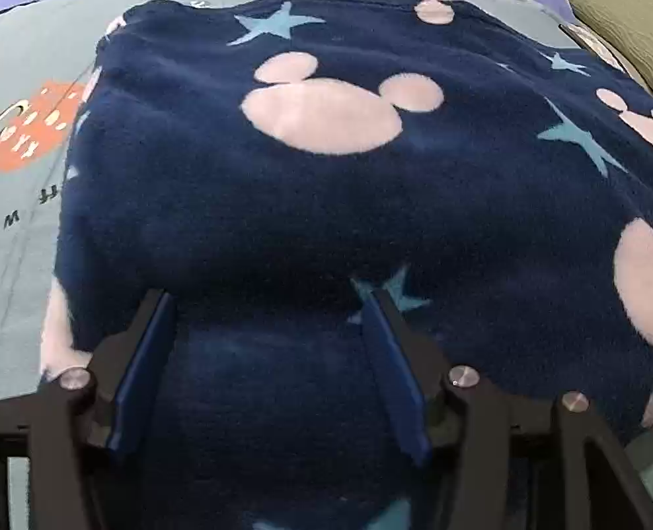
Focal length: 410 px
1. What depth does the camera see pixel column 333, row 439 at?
approximately 0.099 m
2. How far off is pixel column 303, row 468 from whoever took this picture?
approximately 0.096 m
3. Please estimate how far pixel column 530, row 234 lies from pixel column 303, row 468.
approximately 0.105 m
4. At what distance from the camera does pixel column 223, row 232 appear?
approximately 0.116 m
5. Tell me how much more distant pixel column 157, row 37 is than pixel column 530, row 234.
approximately 0.042 m
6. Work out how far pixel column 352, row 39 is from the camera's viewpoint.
approximately 0.201 m
